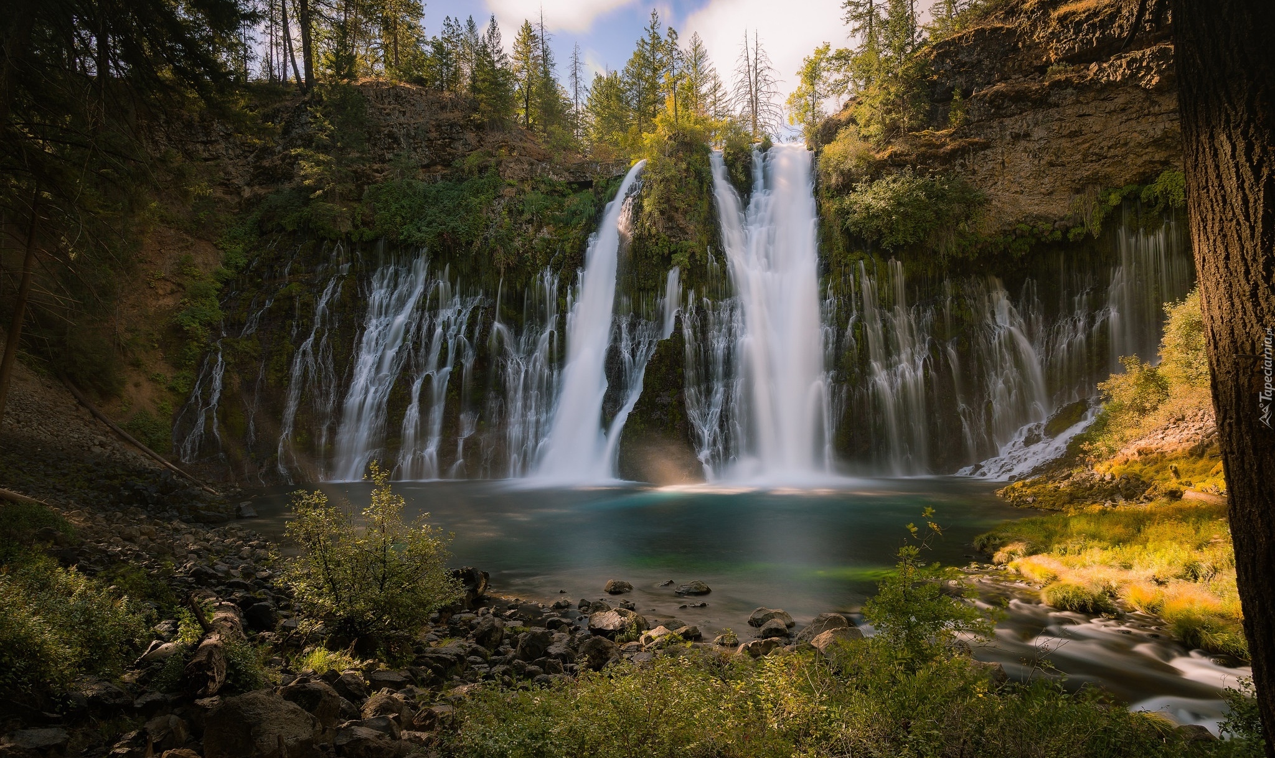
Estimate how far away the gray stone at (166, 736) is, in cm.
395.7
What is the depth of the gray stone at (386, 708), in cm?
455.9
